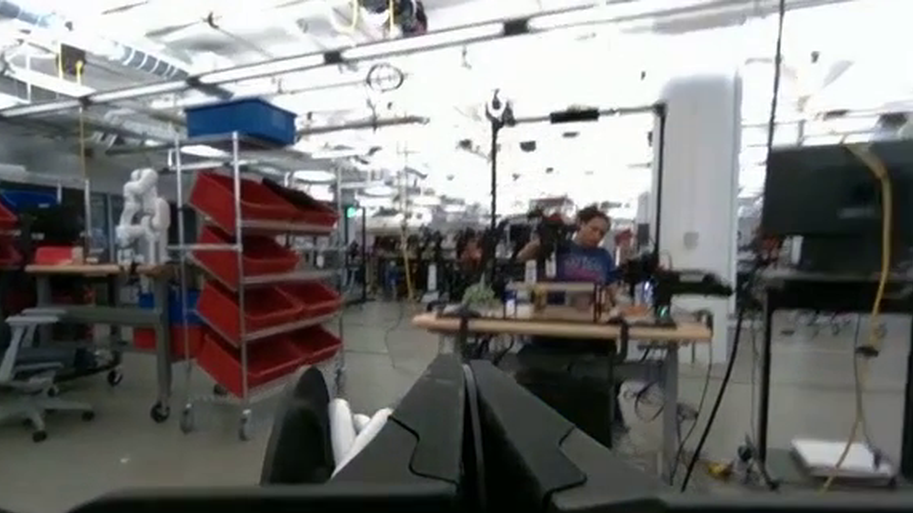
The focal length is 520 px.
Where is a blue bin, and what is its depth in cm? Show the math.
Pixel: (248, 117)
Edges: (185, 114), (295, 125)
Size in pixels = √((295 - 185)² + (125 - 114)²) = 111 px
Physical size ≈ 63.1 cm
Distance from the camera = focal length × physical size / size in pixels = 520 × 63.1 / 111 = 295.6 cm
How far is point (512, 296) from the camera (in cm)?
243.2
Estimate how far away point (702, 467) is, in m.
2.454
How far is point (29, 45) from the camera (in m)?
4.100
